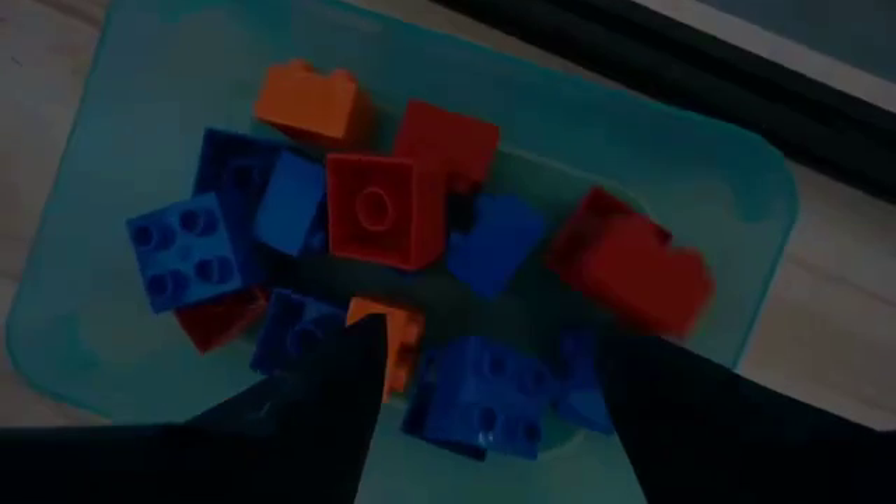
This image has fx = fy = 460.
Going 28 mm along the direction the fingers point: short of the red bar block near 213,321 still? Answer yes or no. Yes.
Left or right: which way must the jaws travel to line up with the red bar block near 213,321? Left.
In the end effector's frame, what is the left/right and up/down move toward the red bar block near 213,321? Left 94 mm; down 22 mm.
